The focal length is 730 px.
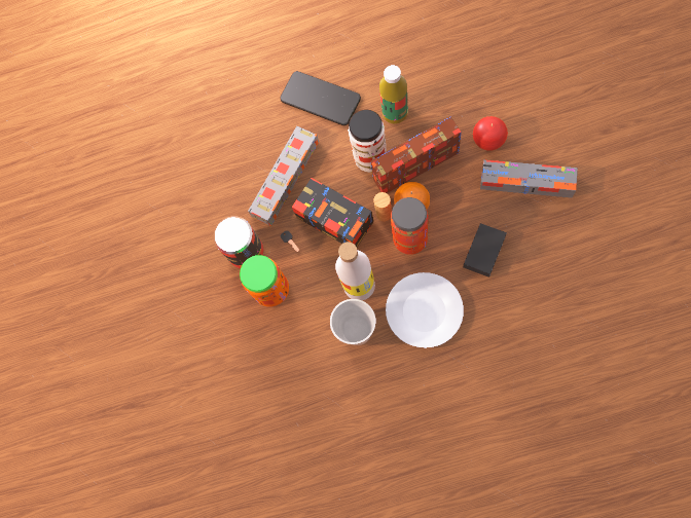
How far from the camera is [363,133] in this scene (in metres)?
1.32

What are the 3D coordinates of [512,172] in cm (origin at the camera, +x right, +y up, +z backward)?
(31.3, 16.3, -139.2)

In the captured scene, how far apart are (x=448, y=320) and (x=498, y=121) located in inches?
15.28

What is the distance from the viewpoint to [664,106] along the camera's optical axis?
1.44 meters

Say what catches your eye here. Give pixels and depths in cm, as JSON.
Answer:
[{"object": "cylinder", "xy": [383, 207], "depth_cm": 135.7}, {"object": "phone", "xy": [320, 98], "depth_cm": 151.0}, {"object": "can", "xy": [237, 241], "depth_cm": 133.3}, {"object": "box", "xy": [529, 178], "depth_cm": 138.5}]

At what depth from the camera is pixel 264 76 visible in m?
1.55

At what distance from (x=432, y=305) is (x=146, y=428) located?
23.05 inches

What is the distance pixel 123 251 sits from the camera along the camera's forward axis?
146.9 centimetres

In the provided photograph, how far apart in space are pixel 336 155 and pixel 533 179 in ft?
1.26

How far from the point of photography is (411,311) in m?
1.37

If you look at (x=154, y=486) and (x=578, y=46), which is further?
(x=578, y=46)

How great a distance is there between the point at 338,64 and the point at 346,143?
7.19 inches

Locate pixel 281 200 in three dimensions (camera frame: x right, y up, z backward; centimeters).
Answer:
(-12.7, 11.5, -143.8)

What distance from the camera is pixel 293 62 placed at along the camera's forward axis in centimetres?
155.0

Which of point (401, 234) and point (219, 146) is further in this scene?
point (219, 146)

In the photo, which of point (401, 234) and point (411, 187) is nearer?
point (401, 234)

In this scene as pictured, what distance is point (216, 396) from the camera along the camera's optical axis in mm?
1368

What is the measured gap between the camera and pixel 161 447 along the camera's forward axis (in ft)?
4.43
